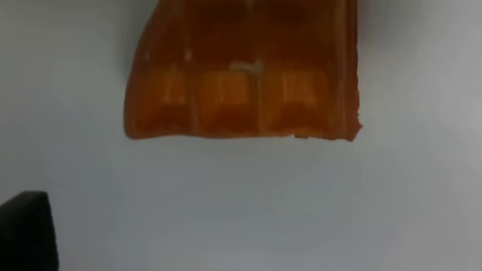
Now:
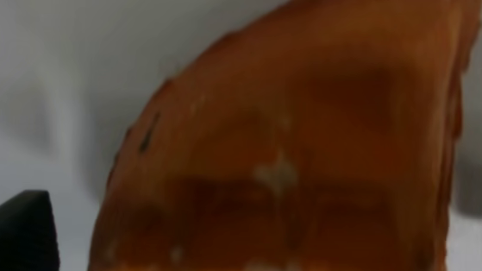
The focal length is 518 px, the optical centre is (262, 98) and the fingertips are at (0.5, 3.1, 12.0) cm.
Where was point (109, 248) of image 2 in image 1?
[147, 51]
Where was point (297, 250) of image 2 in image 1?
[262, 47]
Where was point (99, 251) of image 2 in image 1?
[140, 55]
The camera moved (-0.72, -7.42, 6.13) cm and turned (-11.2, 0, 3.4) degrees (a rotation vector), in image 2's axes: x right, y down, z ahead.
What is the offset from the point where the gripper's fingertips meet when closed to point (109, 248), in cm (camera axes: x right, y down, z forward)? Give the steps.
Same point in image 1: (147, 51)
Lens distortion: small
With the camera's turn undone = (147, 51) rotated by (11.2, 0, -3.4) degrees = (137, -47)
Shift in y = -47 - 248 = -295 px
Pixels from centre = -47 - 98 = -145 px
Depth = (focal length * move down - pixels from centre * move ahead) / shift = (518 * (-7.42) - (-145) * 6.13) / (-295) = (-3843.56 - (-888.85)) / (-295) = -2954.71 / (-295) = 10.0 cm
Right of the camera = (x - centre x) * depth / focal length = (109 - 262) * 10.0 / 518 = -3.0 cm
Down from the camera = (y - centre y) * depth / focal length = (248 - 98) * 10.0 / 518 = 2.9 cm
Offset = (right, down, depth) - fingertips = (-3.0, 2.9, 10.0) - (0.5, 3.1, 12.0) = (-3.5, -0.2, -2.0) cm
Would the fingertips close on that exact spot? maybe
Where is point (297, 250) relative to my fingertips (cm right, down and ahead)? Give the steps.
Same point in image 1: (262, 47)
Lens distortion: small
With the camera's turn undone = (262, 47) rotated by (11.2, 0, -3.4) degrees = (256, -58)
Shift in y = -58 - 250 = -308 px
Pixels from centre = -58 - 98 = -156 px
Depth = (focal length * move down - pixels from centre * move ahead) / shift = (518 * (-7.42) - (-156) * 6.13) / (-308) = (-3843.56 - (-956.28)) / (-308) = -2887.28 / (-308) = 9.4 cm
Right of the camera = (x - centre x) * depth / focal length = (297 - 262) * 9.4 / 518 = 0.6 cm
Down from the camera = (y - centre y) * depth / focal length = (250 - 98) * 9.4 / 518 = 2.8 cm
Offset = (right, down, depth) - fingertips = (0.6, 2.8, 9.4) - (0.5, 3.1, 12.0) = (0.1, -0.3, -2.6) cm
Would the fingertips close on that exact spot? maybe
